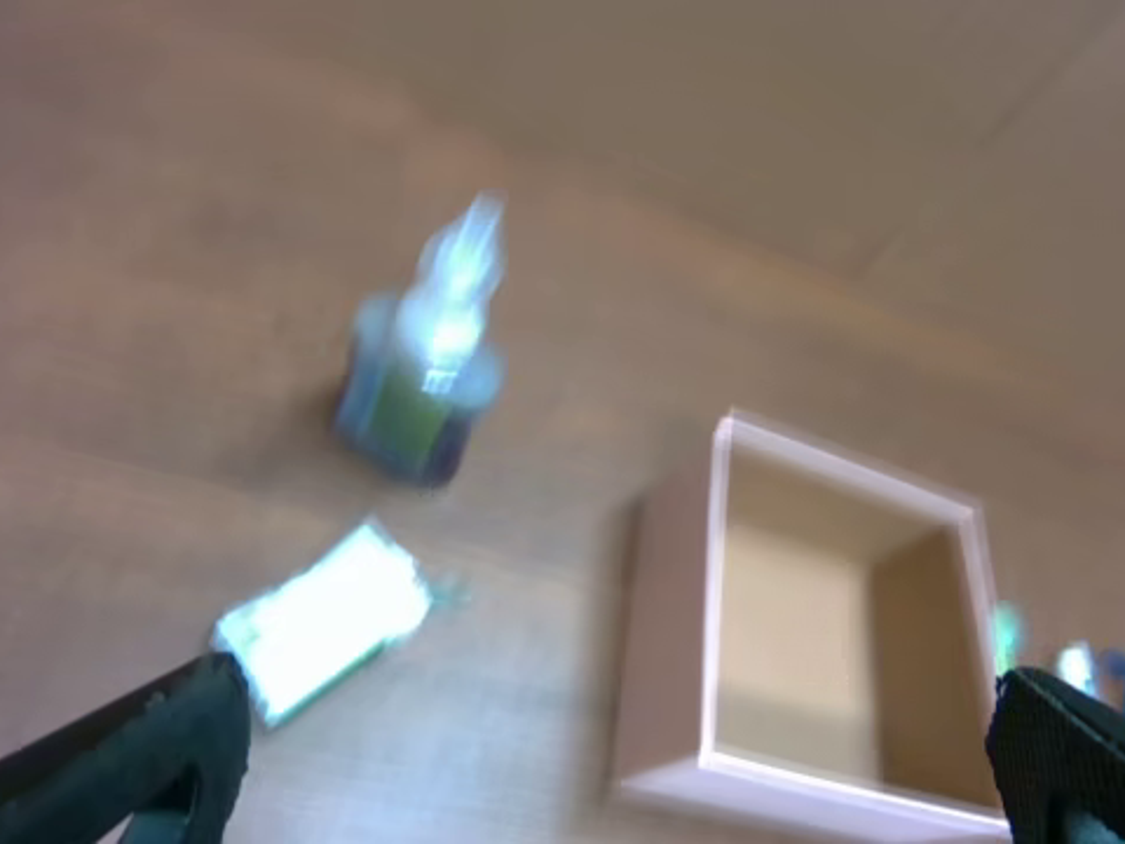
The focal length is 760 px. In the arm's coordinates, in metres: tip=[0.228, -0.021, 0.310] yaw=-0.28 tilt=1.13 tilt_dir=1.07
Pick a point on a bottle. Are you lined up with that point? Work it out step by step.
Bottle: at (425, 371)
Going straight down, the gripper lands: below the picture
Error right in the picture ≈ -0.008 m
Error up in the picture ≈ 0.208 m
Picture right, in the arm's axes = (cos(yaw), sin(yaw)) = (cos(-0.28), sin(-0.28)) = (0.961, -0.276)
Picture up, in the arm's axes = (-sin(yaw), cos(yaw)) = (0.276, 0.961)
Move = error right * picture right + error up * picture up = -0.008 * (0.961, -0.276) + 0.208 * (0.276, 0.961) = (0.050, 0.202) m
New position = tip + move = (0.228, -0.021) + (0.050, 0.202) = (0.278, 0.181) m
Distance to move = sqrt(0.050^2 + 0.202^2) = 0.208 m
Lined up (within 0.02 m)? 0.208 >= 0.02, so no
